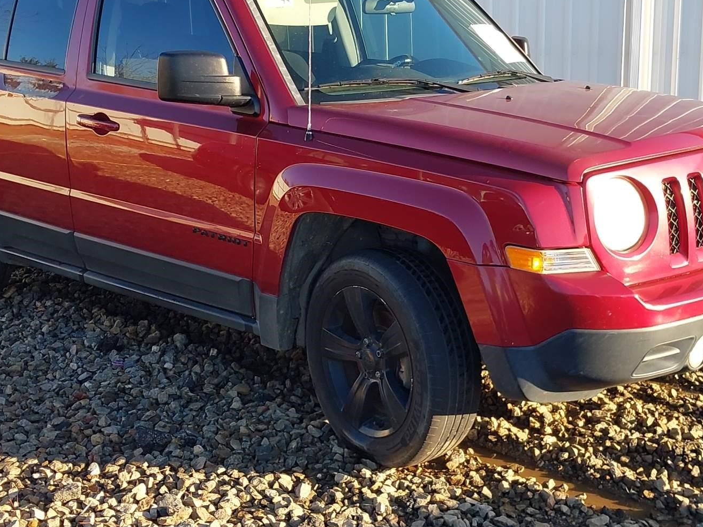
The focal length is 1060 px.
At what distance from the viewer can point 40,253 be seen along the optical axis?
5568 mm

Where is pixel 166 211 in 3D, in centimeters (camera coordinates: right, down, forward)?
(-82, -24, 472)

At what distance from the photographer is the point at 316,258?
4329mm

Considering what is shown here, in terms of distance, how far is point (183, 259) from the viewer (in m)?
4.72

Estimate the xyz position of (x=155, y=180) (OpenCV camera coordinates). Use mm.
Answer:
(-872, -374, 4720)

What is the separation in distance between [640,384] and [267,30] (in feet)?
7.59

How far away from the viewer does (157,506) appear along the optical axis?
396 centimetres

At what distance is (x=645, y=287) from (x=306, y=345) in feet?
4.63

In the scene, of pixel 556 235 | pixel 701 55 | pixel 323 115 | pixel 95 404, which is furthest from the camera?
pixel 701 55

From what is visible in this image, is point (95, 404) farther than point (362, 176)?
Yes

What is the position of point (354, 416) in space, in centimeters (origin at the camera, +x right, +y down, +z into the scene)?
(1, 60, 420)

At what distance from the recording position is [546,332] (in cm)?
352

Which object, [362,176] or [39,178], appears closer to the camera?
[362,176]

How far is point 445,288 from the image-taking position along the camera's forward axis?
387 cm

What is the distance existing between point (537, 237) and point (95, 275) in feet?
8.48

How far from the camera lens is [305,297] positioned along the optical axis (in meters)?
4.31

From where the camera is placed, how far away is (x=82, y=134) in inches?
197

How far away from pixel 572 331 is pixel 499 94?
4.46 feet

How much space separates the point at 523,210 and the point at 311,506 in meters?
1.37

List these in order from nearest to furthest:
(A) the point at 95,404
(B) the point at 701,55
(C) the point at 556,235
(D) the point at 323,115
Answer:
(C) the point at 556,235 → (D) the point at 323,115 → (A) the point at 95,404 → (B) the point at 701,55

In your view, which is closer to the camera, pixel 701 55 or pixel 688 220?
pixel 688 220

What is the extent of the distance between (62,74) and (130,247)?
934 mm

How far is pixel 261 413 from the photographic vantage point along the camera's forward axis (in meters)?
4.71
